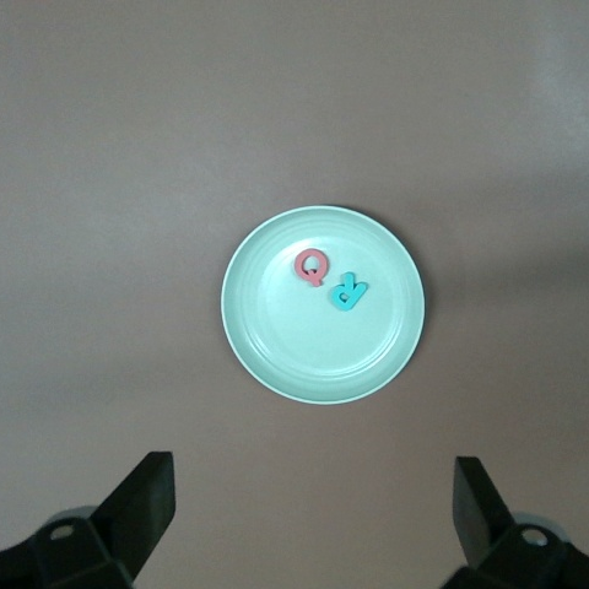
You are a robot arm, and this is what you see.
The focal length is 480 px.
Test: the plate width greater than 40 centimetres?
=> No
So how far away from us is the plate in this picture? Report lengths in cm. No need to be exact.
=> 49 centimetres
